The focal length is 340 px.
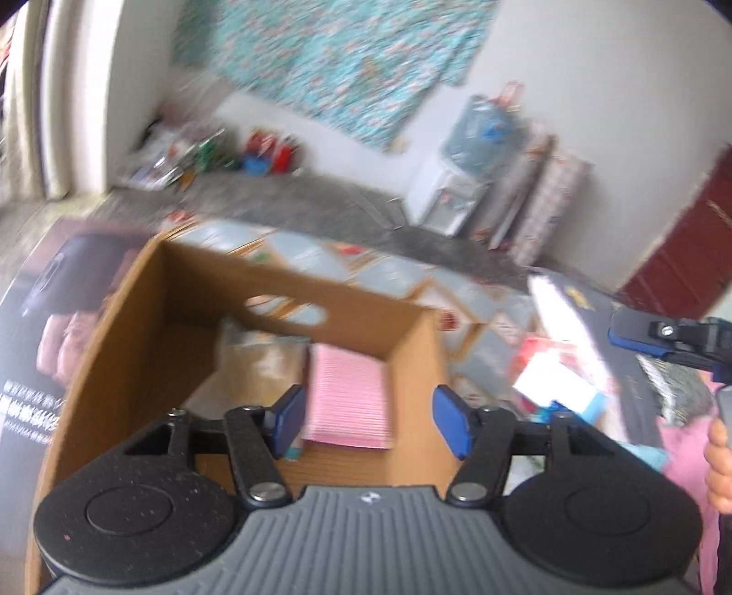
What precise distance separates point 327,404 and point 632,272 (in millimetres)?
3115

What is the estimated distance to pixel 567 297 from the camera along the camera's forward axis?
0.626m

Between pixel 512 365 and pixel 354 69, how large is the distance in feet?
4.897

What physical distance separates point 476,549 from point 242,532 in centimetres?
3.9

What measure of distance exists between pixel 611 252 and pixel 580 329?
7.354 feet

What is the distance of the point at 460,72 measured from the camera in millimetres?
1303

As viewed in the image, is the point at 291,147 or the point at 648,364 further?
the point at 291,147

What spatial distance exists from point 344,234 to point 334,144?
55.1 cm

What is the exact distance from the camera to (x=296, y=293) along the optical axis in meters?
0.314

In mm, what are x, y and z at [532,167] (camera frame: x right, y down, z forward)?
(856, -767, 1532)

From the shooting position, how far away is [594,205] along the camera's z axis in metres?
1.838

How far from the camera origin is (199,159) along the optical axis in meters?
1.311

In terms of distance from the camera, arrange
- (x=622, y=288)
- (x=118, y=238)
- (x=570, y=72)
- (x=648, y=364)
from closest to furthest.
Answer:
(x=118, y=238) < (x=648, y=364) < (x=570, y=72) < (x=622, y=288)

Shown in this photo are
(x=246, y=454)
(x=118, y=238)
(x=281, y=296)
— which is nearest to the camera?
(x=246, y=454)

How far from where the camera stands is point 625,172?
164.1cm

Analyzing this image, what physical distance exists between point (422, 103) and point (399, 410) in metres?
1.582

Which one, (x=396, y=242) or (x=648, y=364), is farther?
(x=396, y=242)

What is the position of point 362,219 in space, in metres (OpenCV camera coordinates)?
(-0.034, -0.437, 1.544)

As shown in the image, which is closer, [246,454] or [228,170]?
[246,454]

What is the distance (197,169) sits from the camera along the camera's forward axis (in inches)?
52.53

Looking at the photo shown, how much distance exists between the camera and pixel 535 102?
4.498ft

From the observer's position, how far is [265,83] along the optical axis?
132.1 cm

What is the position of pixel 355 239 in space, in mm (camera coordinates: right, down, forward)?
(-58, -313, 1417)
